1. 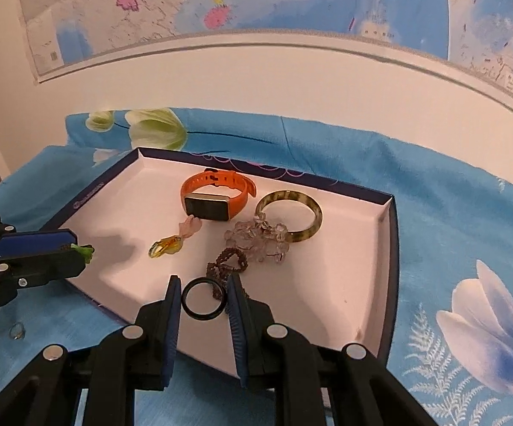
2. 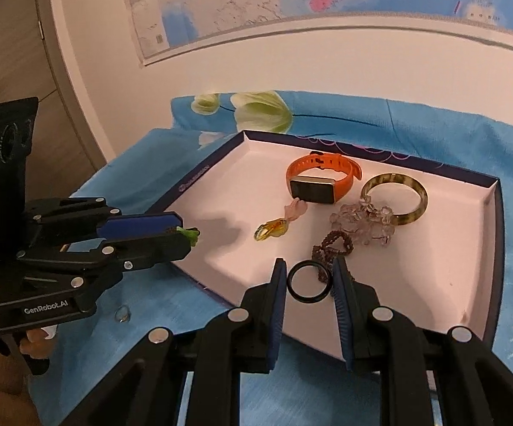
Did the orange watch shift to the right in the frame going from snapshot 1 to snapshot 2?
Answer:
yes
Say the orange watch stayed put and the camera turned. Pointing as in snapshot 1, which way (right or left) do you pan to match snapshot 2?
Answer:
left
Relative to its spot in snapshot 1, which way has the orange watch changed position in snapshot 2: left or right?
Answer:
right
